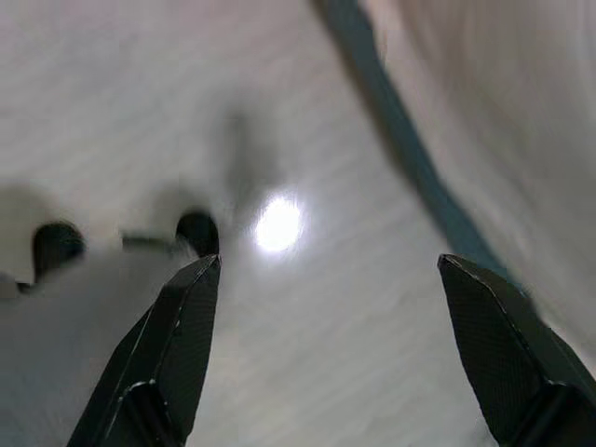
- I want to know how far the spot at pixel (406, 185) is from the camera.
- about 62.7 centimetres
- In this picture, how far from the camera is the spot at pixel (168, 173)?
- about 60.3 centimetres
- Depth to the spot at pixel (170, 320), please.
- about 7.8 centimetres
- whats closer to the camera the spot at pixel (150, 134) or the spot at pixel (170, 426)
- the spot at pixel (170, 426)
